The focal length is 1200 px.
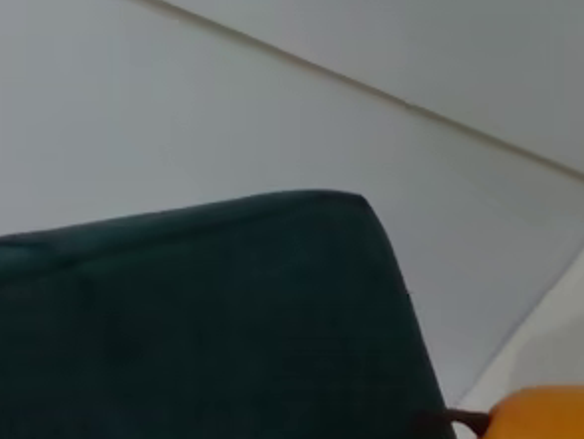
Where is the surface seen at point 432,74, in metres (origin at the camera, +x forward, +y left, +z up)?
(0.404, -0.047, 0.049)

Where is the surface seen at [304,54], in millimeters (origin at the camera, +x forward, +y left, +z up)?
(406, -4, 56)

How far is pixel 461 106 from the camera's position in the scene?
412 millimetres

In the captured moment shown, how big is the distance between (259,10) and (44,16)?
7.2cm

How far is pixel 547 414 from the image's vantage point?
23.6 cm

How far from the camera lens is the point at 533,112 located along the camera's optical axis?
0.410m

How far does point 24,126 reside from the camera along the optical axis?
0.444m

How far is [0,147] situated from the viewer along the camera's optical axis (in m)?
0.453

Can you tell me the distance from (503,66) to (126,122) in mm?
136

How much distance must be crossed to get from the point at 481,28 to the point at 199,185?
126 mm

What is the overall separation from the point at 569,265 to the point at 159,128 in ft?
0.539

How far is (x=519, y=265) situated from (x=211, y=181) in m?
0.123

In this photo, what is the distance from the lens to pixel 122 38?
0.412m

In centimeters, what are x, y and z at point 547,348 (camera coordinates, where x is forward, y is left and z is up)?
(45.6, -9.7, -4.9)

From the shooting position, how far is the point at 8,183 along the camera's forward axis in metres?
0.465

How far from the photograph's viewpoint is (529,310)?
1.597 feet

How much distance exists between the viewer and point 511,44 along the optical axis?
392 millimetres

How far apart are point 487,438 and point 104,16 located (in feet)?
0.738
